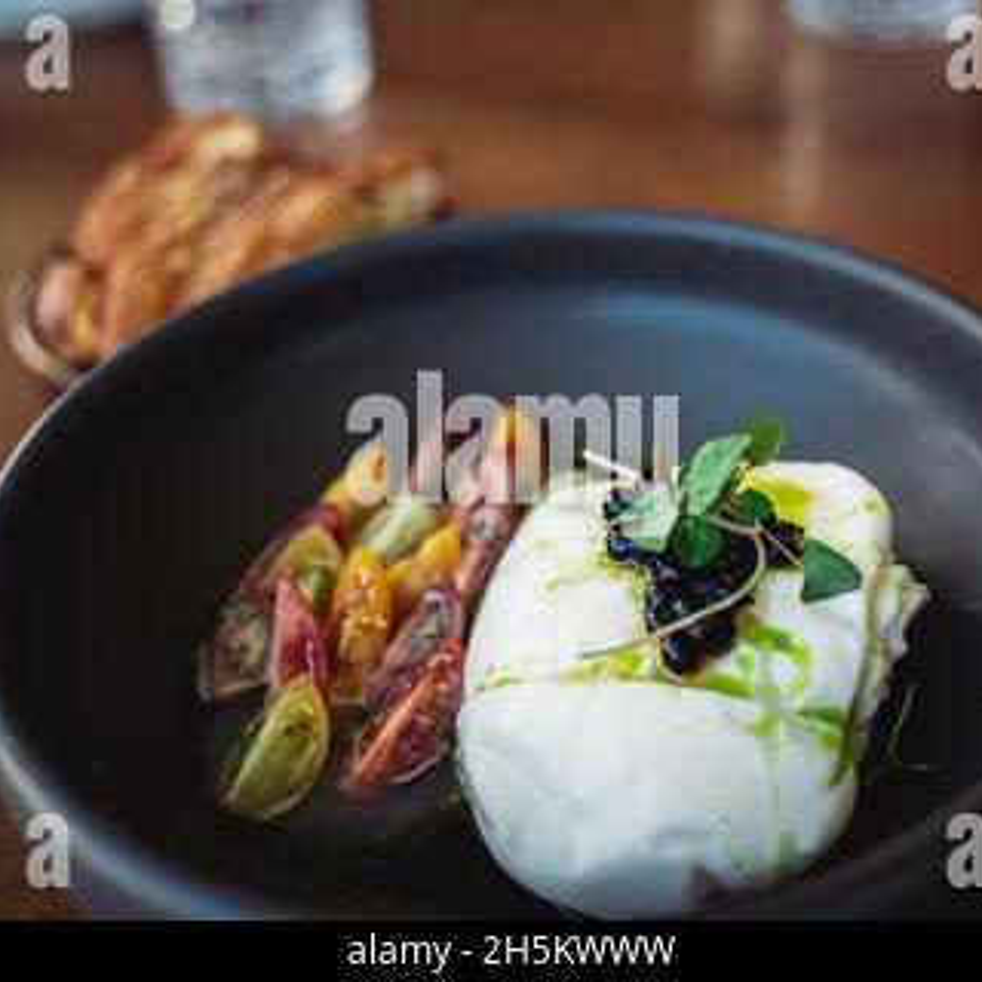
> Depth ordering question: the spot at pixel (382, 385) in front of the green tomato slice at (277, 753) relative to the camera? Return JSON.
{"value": false}
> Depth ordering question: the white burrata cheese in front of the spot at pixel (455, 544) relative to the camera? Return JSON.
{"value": true}
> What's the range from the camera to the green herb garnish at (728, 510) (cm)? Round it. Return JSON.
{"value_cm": 39}
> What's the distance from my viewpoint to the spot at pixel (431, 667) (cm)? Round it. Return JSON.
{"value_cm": 41}
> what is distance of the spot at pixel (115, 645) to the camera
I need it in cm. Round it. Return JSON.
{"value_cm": 42}
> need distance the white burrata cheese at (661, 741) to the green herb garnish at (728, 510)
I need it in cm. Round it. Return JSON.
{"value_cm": 4}
